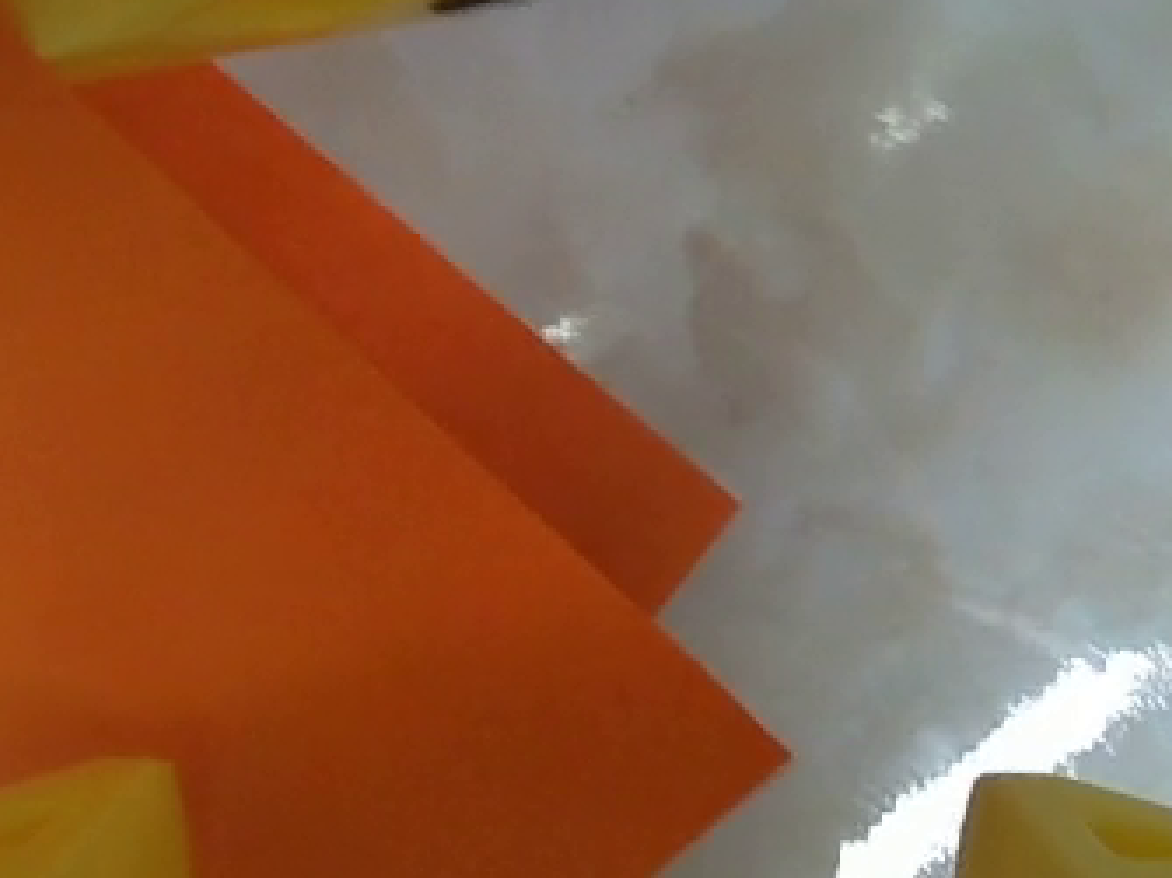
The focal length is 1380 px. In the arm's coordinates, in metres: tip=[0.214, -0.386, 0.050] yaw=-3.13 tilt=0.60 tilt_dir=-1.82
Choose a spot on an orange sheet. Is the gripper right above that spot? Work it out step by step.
Orange sheet: pixel (582, 459)
Going straight down, the gripper lands at: (507, 737)
Gap right in the image ≈ 0.006 m
Gap up in the image ≈ 0.026 m
Image right, in the arm's axes = (cos(yaw), sin(yaw)) = (cos(-3.13), sin(-3.13)) = (-1.000, -0.012)
Image up, in the arm's axes = (-sin(yaw), cos(yaw)) = (0.012, -1.000)
Move = gap right · image right + gap up · image up = 0.006 · (-1.000, -0.012) + 0.026 · (0.012, -1.000) = (-0.006, -0.026) m
New position = tip + move = (0.214, -0.386) + (-0.006, -0.026) = (0.208, -0.412) m
Distance to move = √((-0.006)² + (-0.026)²) = 0.027 m
Lined up (within 0.02 m)? 0.027 ≥ 0.02, so no
